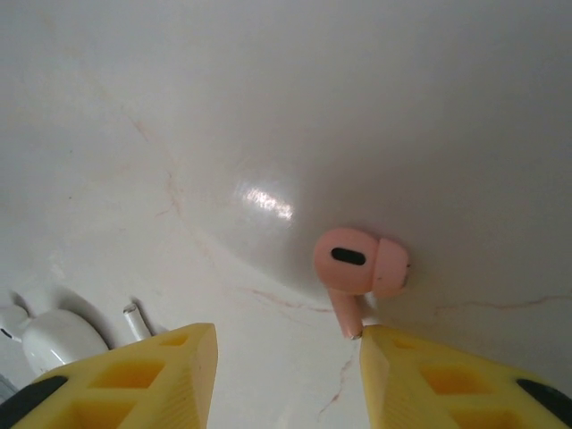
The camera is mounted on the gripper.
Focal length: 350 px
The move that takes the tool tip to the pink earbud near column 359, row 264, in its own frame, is 0.6 inches right, 1.0 inches up and 0.0 inches back.
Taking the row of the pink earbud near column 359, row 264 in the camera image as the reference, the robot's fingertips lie below it.
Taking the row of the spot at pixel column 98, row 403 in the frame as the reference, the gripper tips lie above it.
